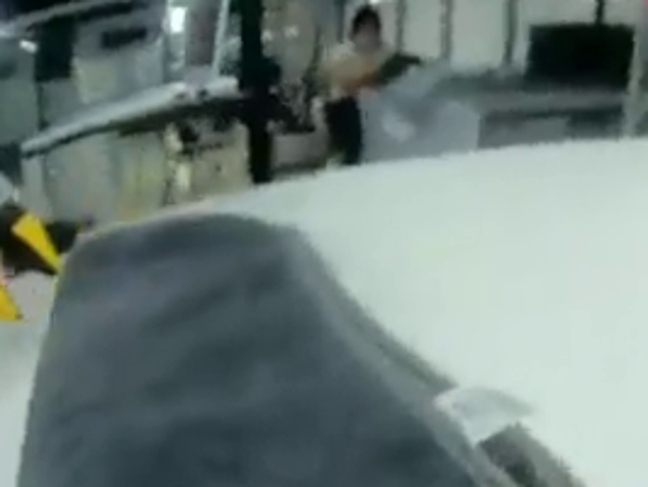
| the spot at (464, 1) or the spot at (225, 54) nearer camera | the spot at (225, 54) |
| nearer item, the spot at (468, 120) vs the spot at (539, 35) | the spot at (468, 120) |
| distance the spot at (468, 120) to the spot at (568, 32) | 5.6ft |
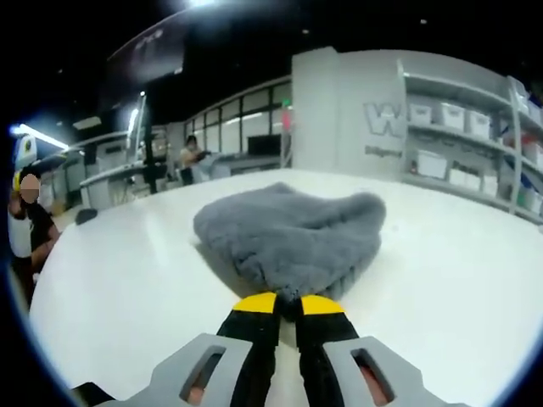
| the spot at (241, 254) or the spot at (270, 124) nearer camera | the spot at (241, 254) |
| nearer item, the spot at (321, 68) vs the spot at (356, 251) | the spot at (356, 251) |
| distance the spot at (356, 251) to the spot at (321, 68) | 9.6ft |
